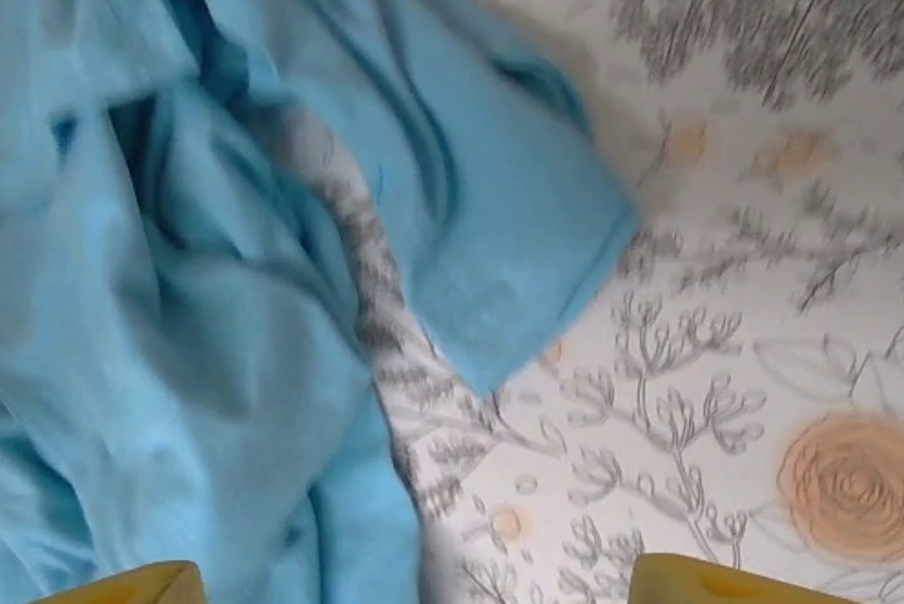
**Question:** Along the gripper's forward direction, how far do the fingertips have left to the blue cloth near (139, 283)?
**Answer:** About 11.5 cm.

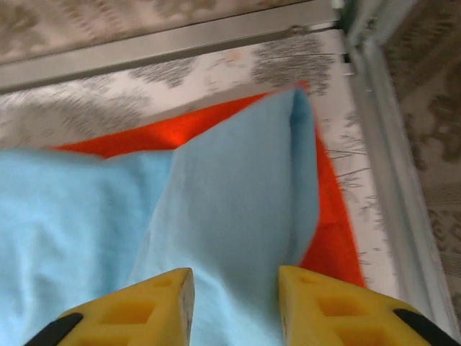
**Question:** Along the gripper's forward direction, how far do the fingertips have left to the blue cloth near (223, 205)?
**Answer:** About 4.9 cm.

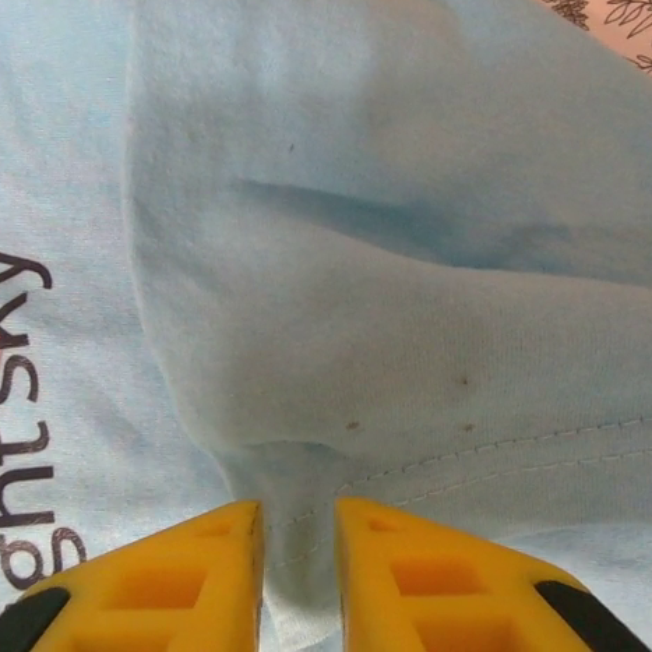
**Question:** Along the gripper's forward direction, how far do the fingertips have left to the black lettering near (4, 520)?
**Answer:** About 1.9 cm.

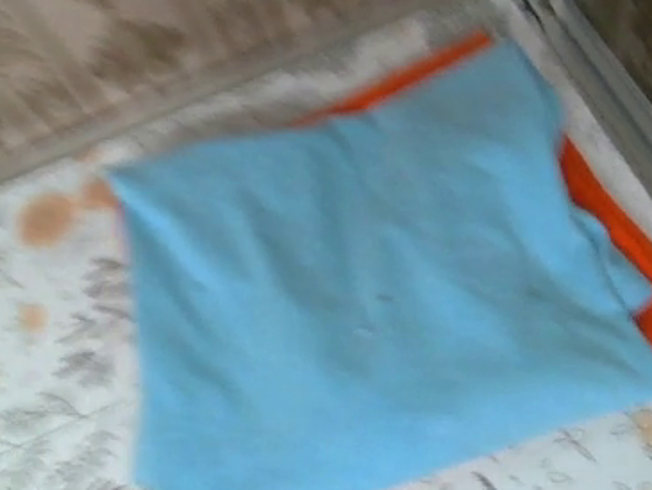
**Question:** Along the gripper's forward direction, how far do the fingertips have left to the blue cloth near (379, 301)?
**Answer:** About 20.1 cm.

